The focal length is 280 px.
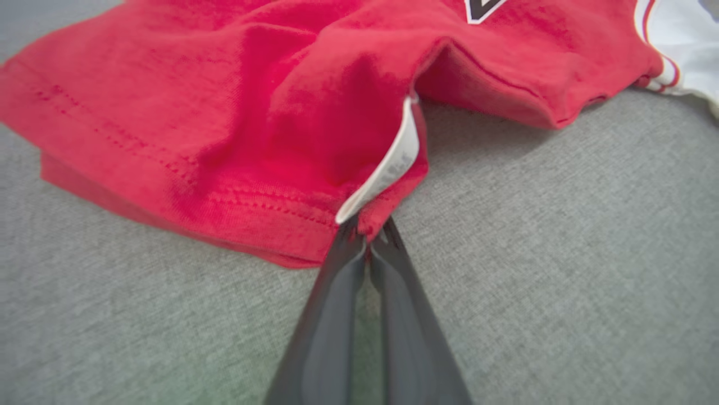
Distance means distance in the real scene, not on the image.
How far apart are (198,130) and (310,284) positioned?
6.1 centimetres

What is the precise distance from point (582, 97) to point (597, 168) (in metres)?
0.033

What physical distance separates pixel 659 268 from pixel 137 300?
0.594 feet

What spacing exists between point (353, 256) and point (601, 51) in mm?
177

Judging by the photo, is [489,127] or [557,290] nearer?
[557,290]

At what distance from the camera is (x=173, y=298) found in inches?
3.22

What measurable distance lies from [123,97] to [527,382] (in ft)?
0.510

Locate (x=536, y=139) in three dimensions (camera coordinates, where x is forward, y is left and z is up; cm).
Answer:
(11.9, -7.7, 2.4)

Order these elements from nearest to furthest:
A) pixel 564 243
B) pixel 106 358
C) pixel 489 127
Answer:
pixel 106 358
pixel 564 243
pixel 489 127

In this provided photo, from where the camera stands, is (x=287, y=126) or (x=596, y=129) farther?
(x=596, y=129)

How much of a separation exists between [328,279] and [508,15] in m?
0.175

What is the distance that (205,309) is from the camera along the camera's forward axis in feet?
0.266

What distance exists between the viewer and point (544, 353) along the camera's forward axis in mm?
81

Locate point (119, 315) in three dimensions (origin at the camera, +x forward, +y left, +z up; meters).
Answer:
(0.079, 0.073, -0.037)

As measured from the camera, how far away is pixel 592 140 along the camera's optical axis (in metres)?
0.121

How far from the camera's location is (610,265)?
0.312 feet

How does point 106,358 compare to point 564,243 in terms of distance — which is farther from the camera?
point 564,243

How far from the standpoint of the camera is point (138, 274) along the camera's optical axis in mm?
84

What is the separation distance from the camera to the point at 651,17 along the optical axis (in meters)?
0.168

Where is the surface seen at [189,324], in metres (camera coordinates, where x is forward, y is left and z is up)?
(0.079, 0.051, -0.039)

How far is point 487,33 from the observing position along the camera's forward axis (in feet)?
0.466

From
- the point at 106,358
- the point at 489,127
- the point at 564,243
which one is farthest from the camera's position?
the point at 489,127

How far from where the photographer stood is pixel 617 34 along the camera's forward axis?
0.153 m
